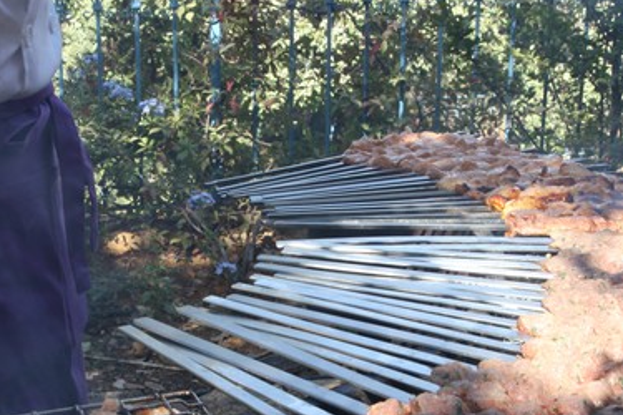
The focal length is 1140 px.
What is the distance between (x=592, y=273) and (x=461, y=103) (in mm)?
6158

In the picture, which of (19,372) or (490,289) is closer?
(19,372)

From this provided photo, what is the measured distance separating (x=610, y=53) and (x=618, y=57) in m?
0.07

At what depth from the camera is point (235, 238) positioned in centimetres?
809

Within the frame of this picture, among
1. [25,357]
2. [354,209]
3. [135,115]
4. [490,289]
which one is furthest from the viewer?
[135,115]

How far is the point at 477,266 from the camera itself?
3.87m

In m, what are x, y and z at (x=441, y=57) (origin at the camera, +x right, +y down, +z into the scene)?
(1.02, -1.18, 9.15)

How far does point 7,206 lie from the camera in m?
2.81

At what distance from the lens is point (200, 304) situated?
712 cm

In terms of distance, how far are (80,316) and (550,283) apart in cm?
146

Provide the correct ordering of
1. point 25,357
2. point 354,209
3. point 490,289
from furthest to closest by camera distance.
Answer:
point 354,209 > point 490,289 > point 25,357

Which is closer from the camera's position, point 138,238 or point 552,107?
point 138,238

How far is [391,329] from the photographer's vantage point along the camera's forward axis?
3326 millimetres

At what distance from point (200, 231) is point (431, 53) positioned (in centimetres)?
288

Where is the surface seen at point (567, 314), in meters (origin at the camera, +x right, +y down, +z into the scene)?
(0.73, 0.31, 3.30)

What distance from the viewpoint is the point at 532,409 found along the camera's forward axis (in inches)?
105

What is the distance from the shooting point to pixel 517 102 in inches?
373

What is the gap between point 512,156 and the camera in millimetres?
5620

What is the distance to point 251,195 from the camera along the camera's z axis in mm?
5222

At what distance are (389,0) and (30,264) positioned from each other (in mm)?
7259

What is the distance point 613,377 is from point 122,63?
8.20m

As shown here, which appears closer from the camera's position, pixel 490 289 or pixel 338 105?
pixel 490 289

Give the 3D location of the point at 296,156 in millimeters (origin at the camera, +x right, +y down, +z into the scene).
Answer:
(-123, -403, 9161)
